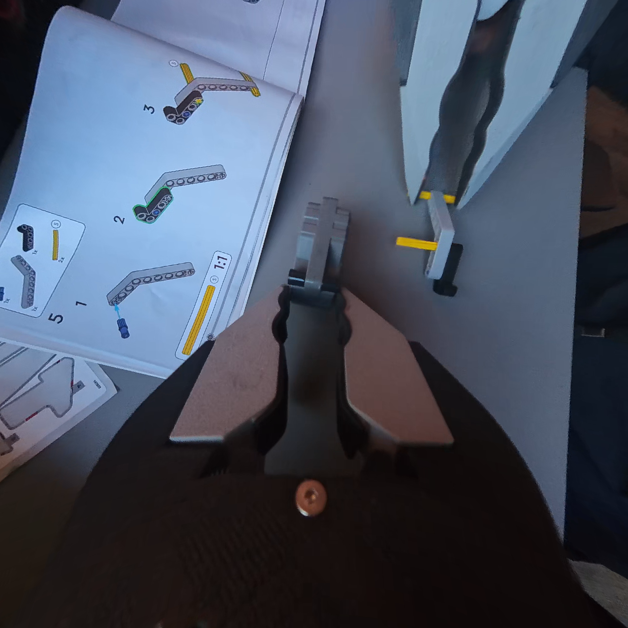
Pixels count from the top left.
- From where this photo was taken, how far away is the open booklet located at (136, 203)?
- I'd estimate 146 millimeters.
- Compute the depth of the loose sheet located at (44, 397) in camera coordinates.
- Its depth is about 128 millimeters.
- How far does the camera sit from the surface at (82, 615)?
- It's 38 millimeters away.
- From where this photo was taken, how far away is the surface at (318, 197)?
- 172 millimeters from the camera.
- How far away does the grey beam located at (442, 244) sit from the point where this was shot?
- It's about 157 millimeters away.
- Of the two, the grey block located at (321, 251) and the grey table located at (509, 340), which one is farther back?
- The grey table is further.
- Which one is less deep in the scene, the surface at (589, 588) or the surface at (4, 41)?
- The closer one is the surface at (4, 41).
